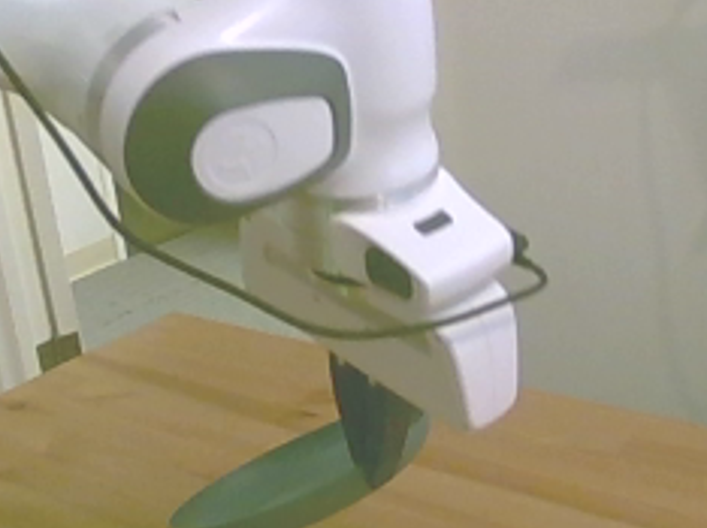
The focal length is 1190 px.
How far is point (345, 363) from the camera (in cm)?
69.2
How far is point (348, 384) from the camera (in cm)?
69.8
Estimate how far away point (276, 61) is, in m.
0.53
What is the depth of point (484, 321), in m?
0.59
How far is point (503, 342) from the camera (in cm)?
60.0
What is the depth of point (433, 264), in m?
0.58
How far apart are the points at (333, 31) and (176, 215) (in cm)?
11.1
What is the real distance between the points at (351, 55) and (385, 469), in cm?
28.3
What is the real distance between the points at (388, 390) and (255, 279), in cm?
11.3
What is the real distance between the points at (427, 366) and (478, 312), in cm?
4.7
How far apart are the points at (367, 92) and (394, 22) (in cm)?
3.5
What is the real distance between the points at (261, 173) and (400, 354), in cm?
15.2
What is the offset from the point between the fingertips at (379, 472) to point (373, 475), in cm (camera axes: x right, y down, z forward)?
-0.4, -0.2, -1.5
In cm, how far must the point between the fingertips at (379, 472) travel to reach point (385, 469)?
1.6
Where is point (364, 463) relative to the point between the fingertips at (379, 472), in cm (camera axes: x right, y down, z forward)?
-0.9, -0.8, -1.1
